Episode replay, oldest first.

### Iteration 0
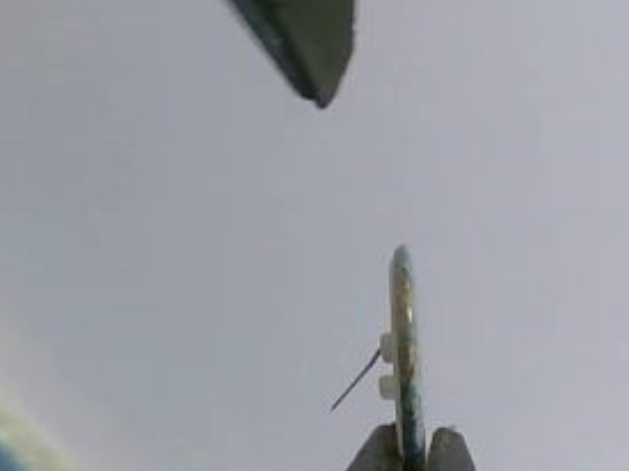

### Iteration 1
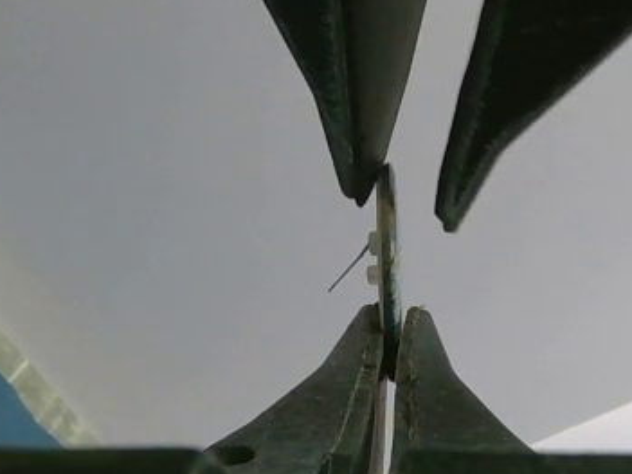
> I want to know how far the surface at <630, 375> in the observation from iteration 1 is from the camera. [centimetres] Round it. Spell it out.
Seventy-eight centimetres
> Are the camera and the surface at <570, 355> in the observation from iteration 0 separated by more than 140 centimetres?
Nope
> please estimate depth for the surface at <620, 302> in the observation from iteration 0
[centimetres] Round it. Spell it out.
Sixty-three centimetres
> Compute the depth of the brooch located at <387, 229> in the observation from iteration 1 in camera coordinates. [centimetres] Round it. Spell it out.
Thirteen centimetres
